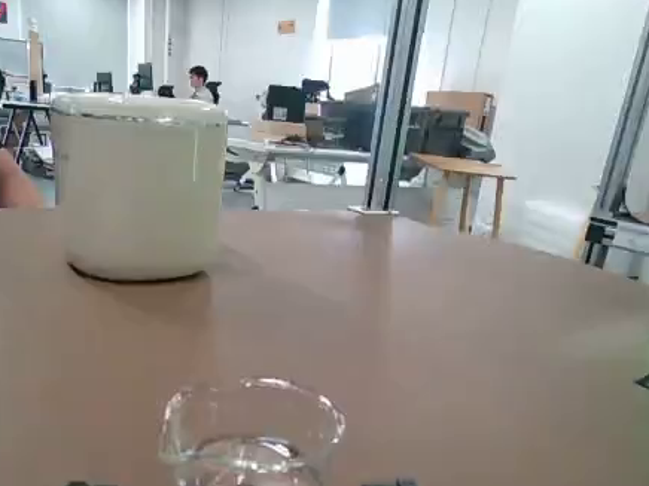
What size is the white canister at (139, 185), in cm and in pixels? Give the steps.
True size ≈ 13.6 cm
Opposite edges: (139, 97), (139, 280)
Size in pixels = 280 - 97 = 183 px
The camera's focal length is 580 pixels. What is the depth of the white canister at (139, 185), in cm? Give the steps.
Distance from the camera = focal length · true size / size in pixels = 580 · 13.6 / 183 = 43.1 cm
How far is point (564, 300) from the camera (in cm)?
53.1
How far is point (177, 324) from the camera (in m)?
0.381
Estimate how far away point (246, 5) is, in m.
5.741
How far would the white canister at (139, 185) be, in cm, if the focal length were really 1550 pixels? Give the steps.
Distance from the camera = focal length · true size / size in pixels = 1550 · 13.6 / 183 = 115.2 cm
